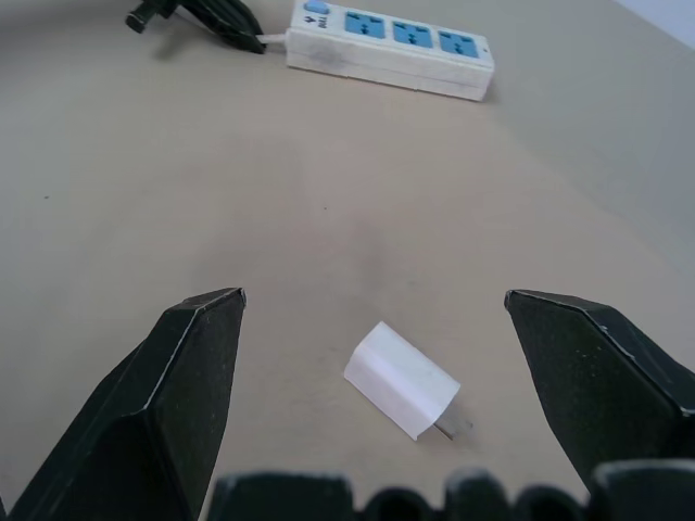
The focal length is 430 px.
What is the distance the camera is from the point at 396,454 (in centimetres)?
19.7

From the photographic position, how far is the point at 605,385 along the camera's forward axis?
0.068 m

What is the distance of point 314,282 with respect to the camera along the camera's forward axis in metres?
0.244

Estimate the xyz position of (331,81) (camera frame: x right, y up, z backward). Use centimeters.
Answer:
(-0.8, 15.2, -36.3)

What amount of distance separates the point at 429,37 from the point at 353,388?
12.00 inches

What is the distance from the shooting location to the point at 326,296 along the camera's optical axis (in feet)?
0.787

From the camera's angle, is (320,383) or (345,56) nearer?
(320,383)

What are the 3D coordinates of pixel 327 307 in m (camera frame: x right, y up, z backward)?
(-0.007, -0.026, -0.236)

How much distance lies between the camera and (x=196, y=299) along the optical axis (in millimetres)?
90

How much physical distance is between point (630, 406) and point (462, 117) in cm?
34.7

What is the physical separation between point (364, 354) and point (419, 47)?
0.903ft

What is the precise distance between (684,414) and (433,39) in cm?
37.3

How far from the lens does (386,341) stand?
0.195 meters

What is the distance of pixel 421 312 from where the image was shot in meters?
0.246

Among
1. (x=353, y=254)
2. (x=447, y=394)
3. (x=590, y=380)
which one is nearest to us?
(x=590, y=380)

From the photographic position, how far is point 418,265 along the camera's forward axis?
0.266 metres

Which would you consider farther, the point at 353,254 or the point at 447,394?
the point at 353,254

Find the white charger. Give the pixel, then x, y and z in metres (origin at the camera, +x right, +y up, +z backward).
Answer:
(403,380), at (0.028, -0.054, -0.190)
